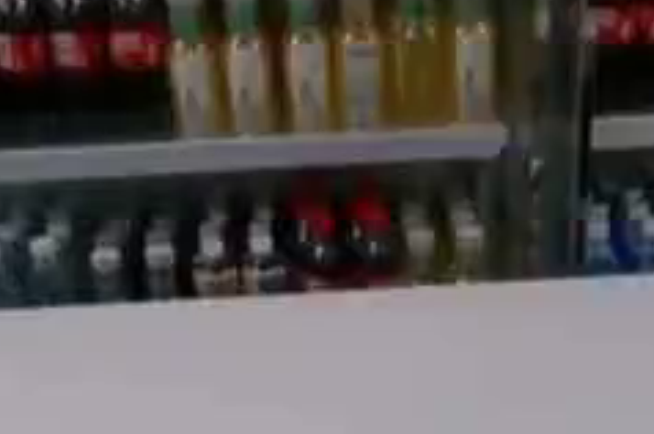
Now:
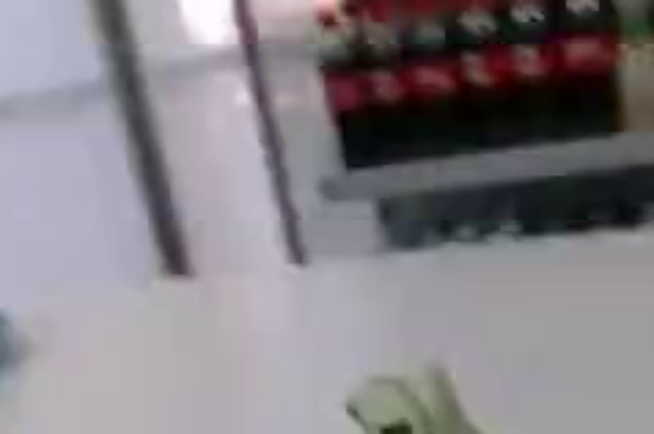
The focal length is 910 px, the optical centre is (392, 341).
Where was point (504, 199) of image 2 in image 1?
[48, 198]
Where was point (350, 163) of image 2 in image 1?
out of view
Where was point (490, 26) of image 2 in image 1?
[22, 3]
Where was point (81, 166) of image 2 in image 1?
out of view
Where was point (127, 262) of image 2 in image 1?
out of view
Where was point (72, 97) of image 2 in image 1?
out of view
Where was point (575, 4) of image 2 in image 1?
out of view
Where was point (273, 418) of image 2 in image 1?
out of view
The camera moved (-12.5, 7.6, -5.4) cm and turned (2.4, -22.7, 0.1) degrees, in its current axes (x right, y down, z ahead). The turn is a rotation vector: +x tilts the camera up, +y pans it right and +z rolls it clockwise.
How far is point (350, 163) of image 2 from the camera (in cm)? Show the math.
In image 1: out of view, so can't triangulate
Estimated depth ≈ 138.9 cm
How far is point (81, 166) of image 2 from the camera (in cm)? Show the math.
In image 1: out of view, so can't triangulate
Estimated depth ≈ 219.4 cm
